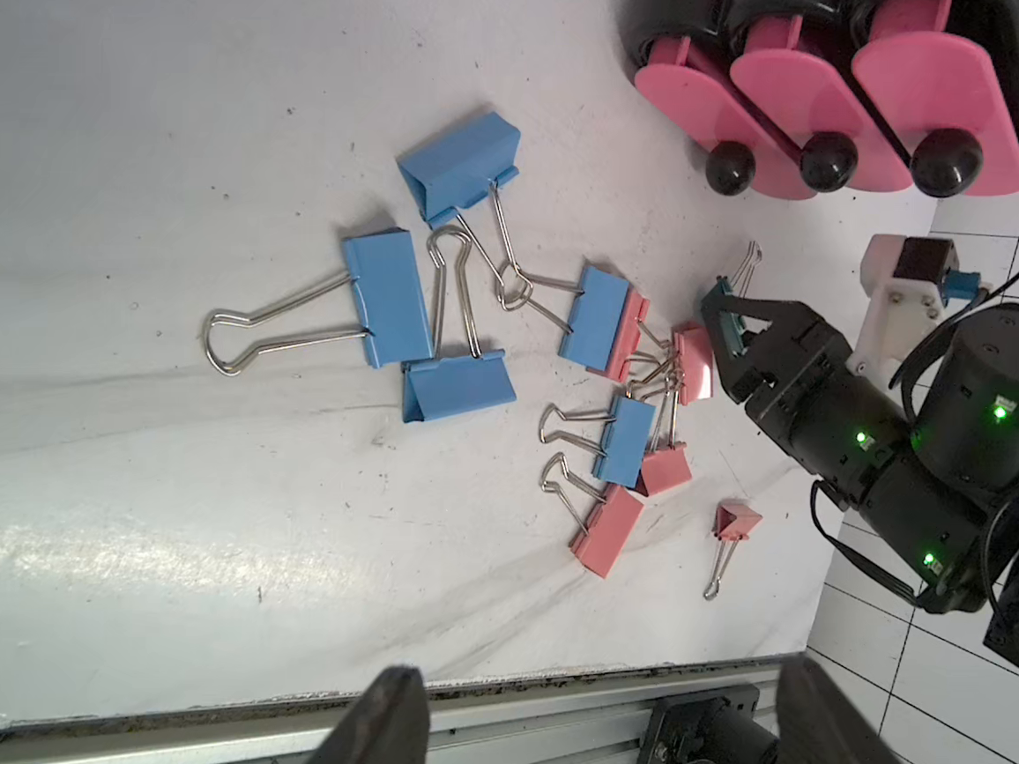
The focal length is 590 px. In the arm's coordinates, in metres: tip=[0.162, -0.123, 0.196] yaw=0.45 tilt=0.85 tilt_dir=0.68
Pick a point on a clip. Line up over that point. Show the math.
Clip: pixel (382, 272)
Where the gripper would land: (202, 398)
Gap right in the image ~ 0.066 m
Gap up in the image ~ 0.035 m
Image right, in the arm's axes = (cos(yaw), sin(yaw)) = (cos(0.45), sin(0.45)) = (0.900, 0.435)
Image up, in the arm's axes = (-sin(yaw), cos(yaw)) = (-0.435, 0.900)
Move = gap right * image right + gap up * image up = 0.066 * (0.900, 0.435) + 0.035 * (-0.435, 0.900) = (0.044, 0.060) m
Target = tip + move = (0.162, -0.123) + (0.044, 0.060) = (0.206, -0.063) m
Distance to move = sqrt(0.044**2 + 0.060**2) = 0.074 m
Already lined up (within 0.02 m)? 0.074 >= 0.02, so no
